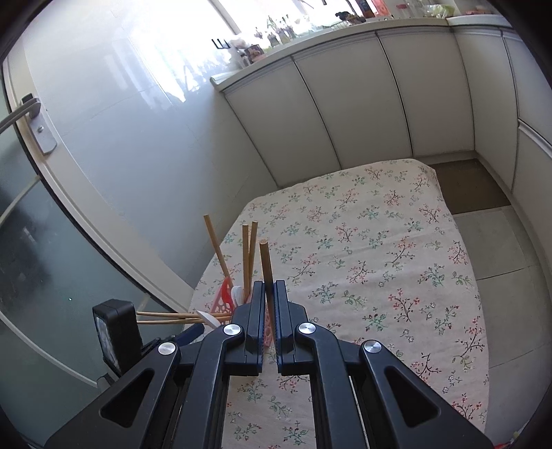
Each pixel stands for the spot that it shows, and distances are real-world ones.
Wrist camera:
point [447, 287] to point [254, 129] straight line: 42.5 inches
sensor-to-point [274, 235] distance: 22.2 inches
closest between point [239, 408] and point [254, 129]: point [239, 408]
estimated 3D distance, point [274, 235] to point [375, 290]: 12.1 inches
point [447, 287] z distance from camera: 9.6 inches
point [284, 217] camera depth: 23.5 inches
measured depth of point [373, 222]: 16.9 inches
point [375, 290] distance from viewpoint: 12.7 inches
